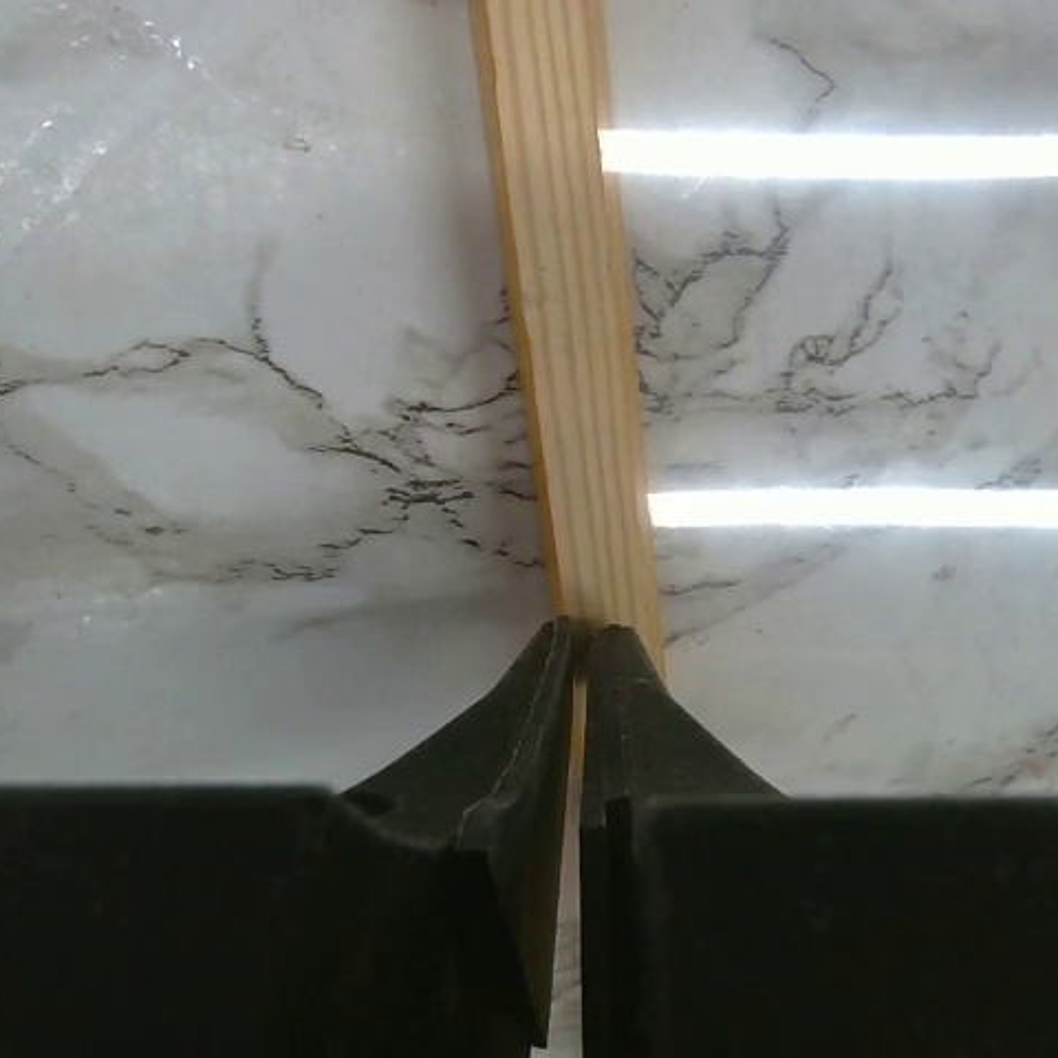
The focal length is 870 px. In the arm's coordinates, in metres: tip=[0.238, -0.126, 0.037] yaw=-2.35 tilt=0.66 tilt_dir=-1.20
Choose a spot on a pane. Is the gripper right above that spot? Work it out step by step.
Pane: at (1010, 314)
Going straight down, the gripper lands at: (567, 616)
Offset right in the image: about 0.099 m
Offset up in the image: about 0.055 m
Image right, in the arm's axes = (cos(yaw), sin(yaw)) = (cos(-2.35), sin(-2.35)) = (-0.703, -0.711)
Image up, in the arm's axes = (-sin(yaw), cos(yaw)) = (0.711, -0.703)
Move = offset right * image right + offset up * image up = 0.099 * (-0.703, -0.711) + 0.055 * (0.711, -0.703) = (-0.030, -0.109) m
New position = tip + move = (0.238, -0.126) + (-0.030, -0.109) = (0.208, -0.235) m
Distance to move = sqrt((-0.030)^2 + (-0.109)^2) = 0.113 m
Lined up (within 0.02 m)? 0.113 >= 0.02, so no
